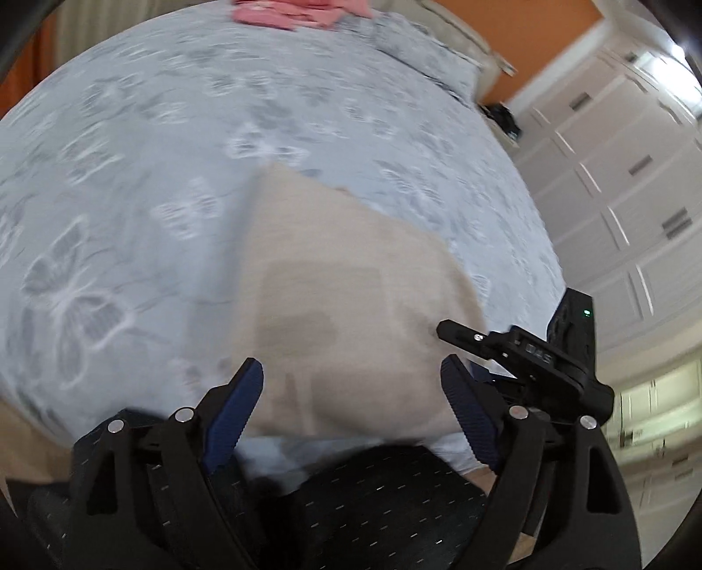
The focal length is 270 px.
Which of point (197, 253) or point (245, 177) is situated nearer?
point (197, 253)

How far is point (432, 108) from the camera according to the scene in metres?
0.80

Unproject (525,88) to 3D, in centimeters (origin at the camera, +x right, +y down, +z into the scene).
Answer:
(150.4, -168.7, 147.6)

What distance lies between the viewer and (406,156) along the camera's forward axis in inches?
19.47

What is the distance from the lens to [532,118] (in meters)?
1.57

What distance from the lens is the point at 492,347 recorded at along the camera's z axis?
0.604 feet

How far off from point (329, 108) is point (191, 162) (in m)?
0.32

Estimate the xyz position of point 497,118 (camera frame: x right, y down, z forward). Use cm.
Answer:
(122.5, -138.4, 168.1)

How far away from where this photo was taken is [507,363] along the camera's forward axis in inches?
6.78

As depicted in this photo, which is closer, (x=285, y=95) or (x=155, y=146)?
(x=155, y=146)

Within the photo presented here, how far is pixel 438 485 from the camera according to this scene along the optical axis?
18.2 cm

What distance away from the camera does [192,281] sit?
0.21 meters

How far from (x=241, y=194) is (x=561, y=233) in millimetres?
1838

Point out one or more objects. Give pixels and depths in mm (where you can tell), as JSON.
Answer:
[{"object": "beige garment", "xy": [342, 280]}, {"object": "pink garment", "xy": [298, 13]}, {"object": "bedspread", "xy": [131, 175], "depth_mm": 204}]

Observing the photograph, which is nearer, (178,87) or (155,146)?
(155,146)

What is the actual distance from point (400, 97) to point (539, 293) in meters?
0.70

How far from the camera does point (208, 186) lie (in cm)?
24.9

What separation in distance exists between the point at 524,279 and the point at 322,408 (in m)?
0.57
